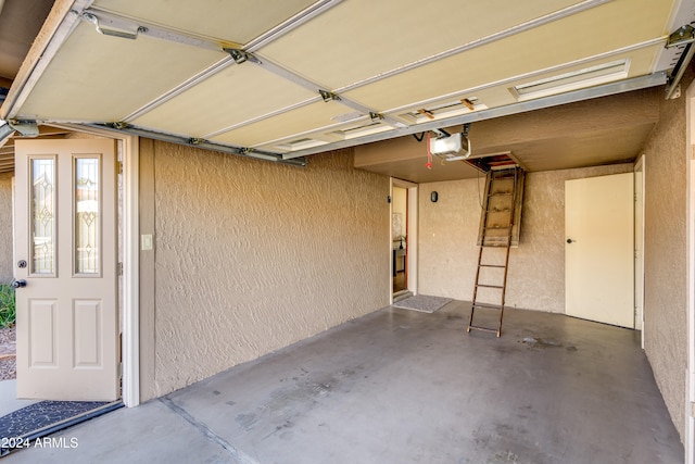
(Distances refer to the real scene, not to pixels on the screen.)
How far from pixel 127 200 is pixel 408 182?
182 inches

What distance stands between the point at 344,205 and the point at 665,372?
11.4 feet

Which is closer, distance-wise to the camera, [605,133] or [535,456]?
[535,456]

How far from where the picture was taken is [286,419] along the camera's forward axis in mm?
2299

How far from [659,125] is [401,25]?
2695 mm

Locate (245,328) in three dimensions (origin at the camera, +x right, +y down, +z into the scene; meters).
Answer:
(-1.02, 0.97, 3.29)

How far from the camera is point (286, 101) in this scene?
1884 mm

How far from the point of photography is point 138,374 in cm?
253

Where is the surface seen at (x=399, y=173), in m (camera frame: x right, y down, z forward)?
(0.82, -0.93, 5.21)

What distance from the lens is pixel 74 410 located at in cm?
245

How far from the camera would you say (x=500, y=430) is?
216 cm

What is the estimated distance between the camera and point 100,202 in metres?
2.55

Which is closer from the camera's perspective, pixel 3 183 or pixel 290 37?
pixel 290 37

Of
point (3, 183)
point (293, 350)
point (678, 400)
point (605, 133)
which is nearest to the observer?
point (678, 400)

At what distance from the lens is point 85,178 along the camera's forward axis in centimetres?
258

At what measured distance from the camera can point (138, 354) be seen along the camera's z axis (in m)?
2.53

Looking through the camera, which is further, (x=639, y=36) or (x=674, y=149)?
(x=674, y=149)

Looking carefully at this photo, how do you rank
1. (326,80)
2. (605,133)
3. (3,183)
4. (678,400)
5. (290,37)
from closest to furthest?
(290,37) → (326,80) → (678,400) → (605,133) → (3,183)

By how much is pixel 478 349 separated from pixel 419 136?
8.10 feet

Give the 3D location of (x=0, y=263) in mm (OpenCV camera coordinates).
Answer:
(-5530, 502, 5230)

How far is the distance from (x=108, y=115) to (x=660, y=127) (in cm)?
398

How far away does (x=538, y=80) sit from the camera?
171cm

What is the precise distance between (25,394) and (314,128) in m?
3.08
